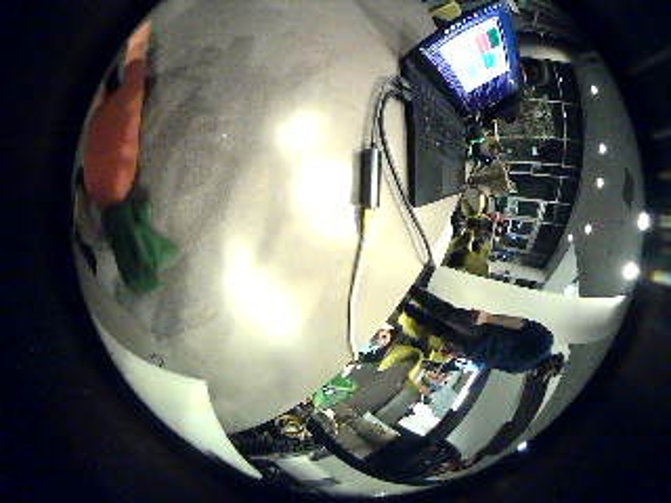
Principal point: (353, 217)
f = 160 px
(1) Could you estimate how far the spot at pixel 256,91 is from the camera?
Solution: 0.088 m
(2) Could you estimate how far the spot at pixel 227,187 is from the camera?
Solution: 0.088 m
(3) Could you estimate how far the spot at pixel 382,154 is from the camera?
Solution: 0.191 m
